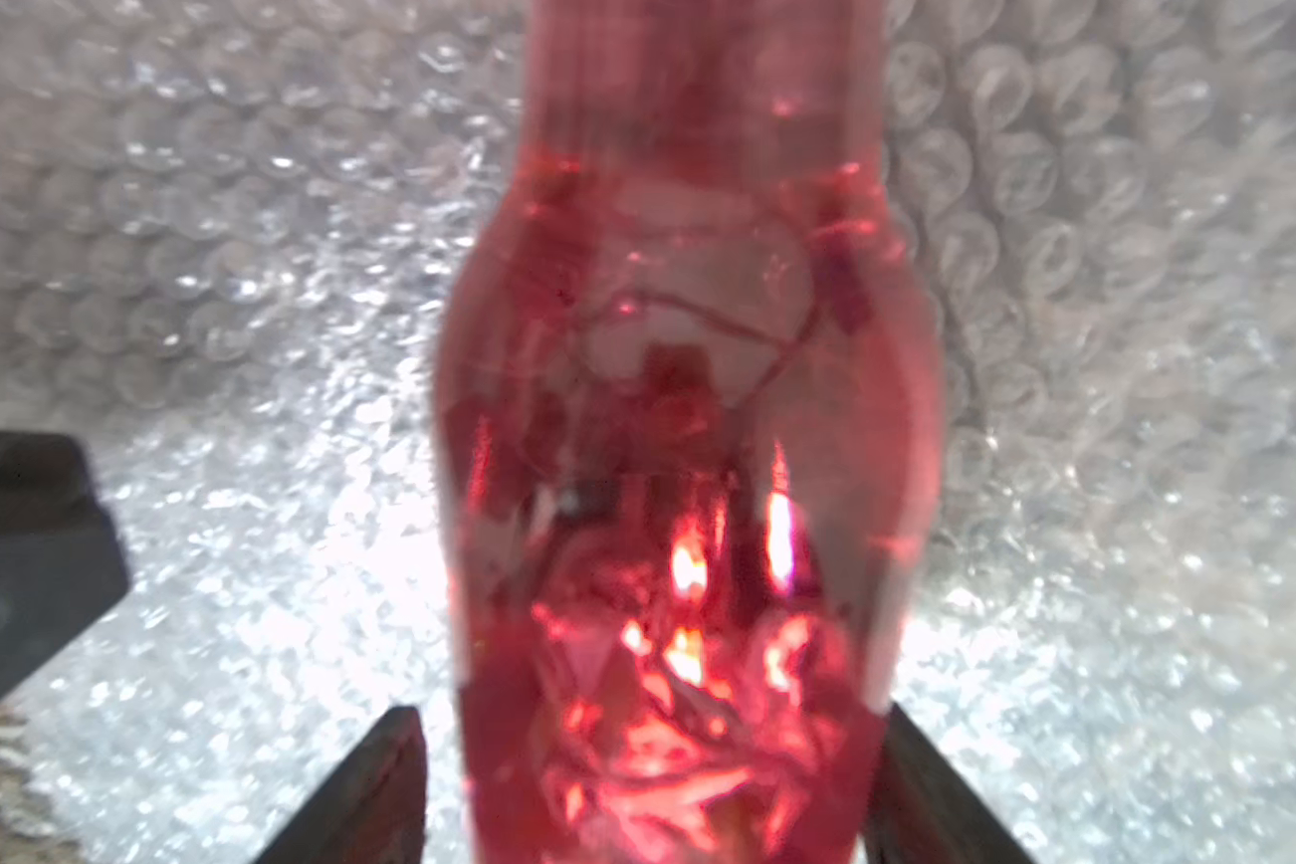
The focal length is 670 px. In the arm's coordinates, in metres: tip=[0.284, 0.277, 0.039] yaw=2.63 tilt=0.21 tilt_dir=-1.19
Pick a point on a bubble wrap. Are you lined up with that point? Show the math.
Bubble wrap: pixel (141, 1)
Spot straight below the gripper: (668, 606)
Error right in the image ≈ -0.080 m
Error up in the image ≈ 0.093 m
Image right, in the arm's axes = (cos(yaw), sin(yaw)) = (cos(2.63), sin(2.63)) = (-0.872, 0.490)
Image up, in the arm's axes = (-sin(yaw), cos(yaw)) = (-0.490, -0.872)
Move = error right · image right + error up · image up = -0.080 · (-0.872, 0.490) + 0.093 · (-0.490, -0.872) = (0.024, -0.120) m
Target = tip + move = (0.284, 0.277) + (0.024, -0.120) = (0.308, 0.157) m
Distance to move = √(0.024² + (-0.120)²) = 0.122 m
Lined up (within 0.02 m)? 0.122 ≥ 0.02, so no
